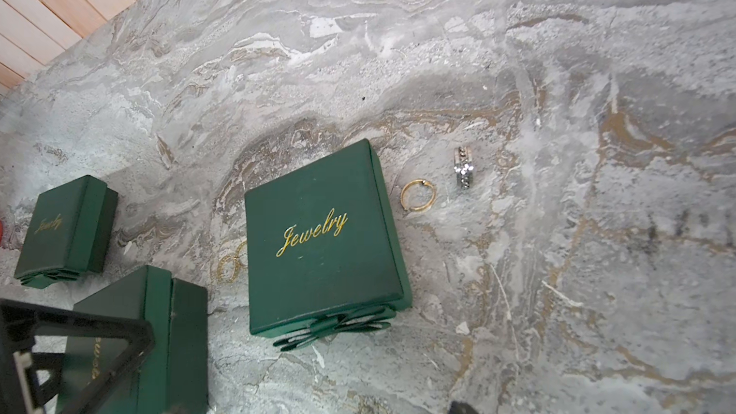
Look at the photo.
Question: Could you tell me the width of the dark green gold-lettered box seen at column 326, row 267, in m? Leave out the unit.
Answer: 0.087

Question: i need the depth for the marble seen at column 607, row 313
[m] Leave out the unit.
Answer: 0.142

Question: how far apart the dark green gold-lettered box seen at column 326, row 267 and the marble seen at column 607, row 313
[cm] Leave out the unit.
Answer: 12.7

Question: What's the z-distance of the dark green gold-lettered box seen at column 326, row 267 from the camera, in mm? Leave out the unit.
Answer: 169

